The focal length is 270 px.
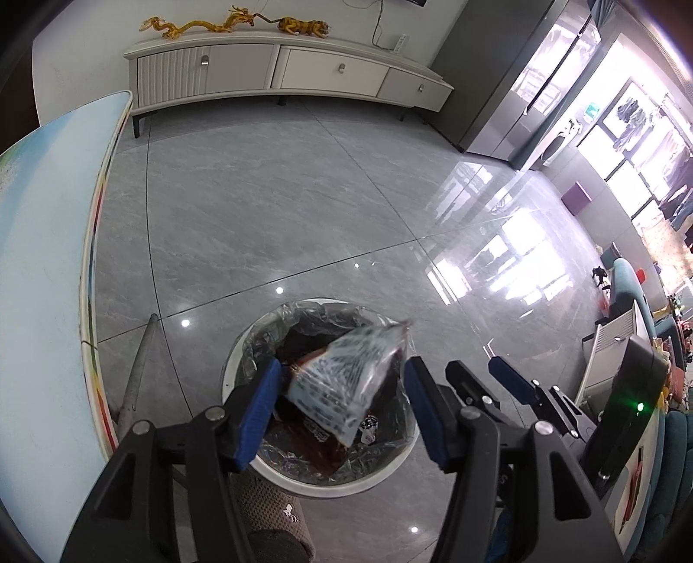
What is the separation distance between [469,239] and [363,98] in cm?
94.0

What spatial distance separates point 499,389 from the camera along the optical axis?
0.707 metres

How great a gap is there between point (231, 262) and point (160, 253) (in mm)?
202

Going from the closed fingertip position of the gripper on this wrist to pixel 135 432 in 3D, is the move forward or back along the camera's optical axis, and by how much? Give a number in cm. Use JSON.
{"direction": "back", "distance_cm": 7.2}

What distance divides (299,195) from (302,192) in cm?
1.8

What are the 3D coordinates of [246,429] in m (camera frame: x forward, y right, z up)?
(0.075, -0.032, -0.045)

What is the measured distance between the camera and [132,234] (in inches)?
21.95

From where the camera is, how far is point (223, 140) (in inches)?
32.95

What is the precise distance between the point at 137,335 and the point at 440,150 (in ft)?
5.592

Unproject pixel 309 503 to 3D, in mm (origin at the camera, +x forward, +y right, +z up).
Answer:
(415, -68, -433)

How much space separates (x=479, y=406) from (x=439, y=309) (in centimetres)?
65.9

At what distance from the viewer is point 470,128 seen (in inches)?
53.31

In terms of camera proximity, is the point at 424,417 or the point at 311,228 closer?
the point at 424,417

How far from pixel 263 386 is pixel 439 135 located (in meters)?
1.979

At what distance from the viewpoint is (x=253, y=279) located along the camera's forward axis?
621 millimetres

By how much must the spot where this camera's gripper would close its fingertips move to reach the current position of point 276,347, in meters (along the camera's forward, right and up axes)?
(0.164, -0.075, -0.028)

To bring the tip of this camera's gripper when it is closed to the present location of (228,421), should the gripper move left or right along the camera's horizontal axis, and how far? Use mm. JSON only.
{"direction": "left", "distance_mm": 38}

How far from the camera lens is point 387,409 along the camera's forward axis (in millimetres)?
325

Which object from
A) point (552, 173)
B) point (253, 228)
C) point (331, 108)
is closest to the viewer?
point (253, 228)

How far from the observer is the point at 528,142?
1.654 metres

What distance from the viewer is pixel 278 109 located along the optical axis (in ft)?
3.474

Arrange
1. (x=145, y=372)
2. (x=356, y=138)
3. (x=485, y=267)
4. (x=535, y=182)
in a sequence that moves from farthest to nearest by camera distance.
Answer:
(x=535, y=182) > (x=356, y=138) > (x=485, y=267) > (x=145, y=372)

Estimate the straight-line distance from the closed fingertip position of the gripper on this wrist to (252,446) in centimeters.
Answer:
6.5

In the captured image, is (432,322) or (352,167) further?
(352,167)

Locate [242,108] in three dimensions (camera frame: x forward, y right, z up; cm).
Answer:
(98.9, -48.1, 88.7)

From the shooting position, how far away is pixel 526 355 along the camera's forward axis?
2.670 ft

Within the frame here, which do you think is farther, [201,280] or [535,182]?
[535,182]
